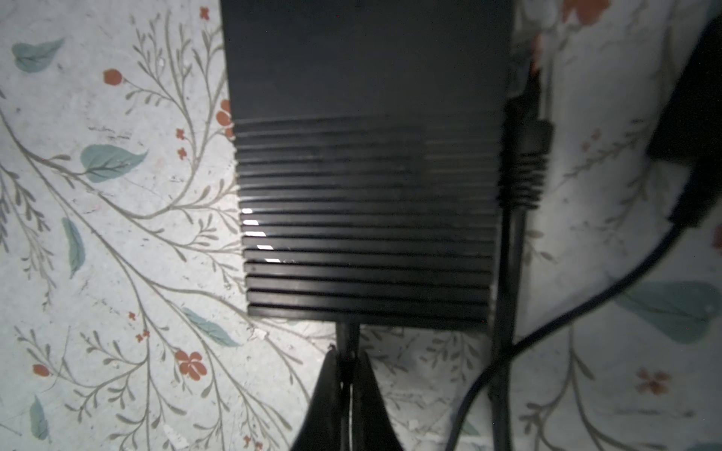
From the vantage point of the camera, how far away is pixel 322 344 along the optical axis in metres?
0.103

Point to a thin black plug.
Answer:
(346,335)

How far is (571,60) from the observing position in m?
0.072

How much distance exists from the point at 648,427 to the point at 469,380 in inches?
2.37

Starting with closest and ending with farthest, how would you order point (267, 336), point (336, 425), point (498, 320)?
point (336, 425) < point (498, 320) < point (267, 336)

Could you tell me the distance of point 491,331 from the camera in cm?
9.1

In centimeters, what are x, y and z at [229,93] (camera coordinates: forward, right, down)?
(6.9, -3.2, -3.2)

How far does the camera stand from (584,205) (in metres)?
0.079

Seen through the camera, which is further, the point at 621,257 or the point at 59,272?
the point at 59,272

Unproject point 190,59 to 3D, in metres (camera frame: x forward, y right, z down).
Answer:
(0.089, -0.055, -0.053)

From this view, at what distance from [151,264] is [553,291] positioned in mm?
155

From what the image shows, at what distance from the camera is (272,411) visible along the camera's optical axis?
0.373 ft

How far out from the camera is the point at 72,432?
0.139 metres

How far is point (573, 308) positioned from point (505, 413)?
0.043m

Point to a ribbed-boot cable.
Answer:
(521, 168)

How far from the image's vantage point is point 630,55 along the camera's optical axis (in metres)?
0.070

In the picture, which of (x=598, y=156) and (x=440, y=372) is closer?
(x=598, y=156)

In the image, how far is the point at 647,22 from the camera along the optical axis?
0.222ft

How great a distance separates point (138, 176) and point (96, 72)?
0.126 ft
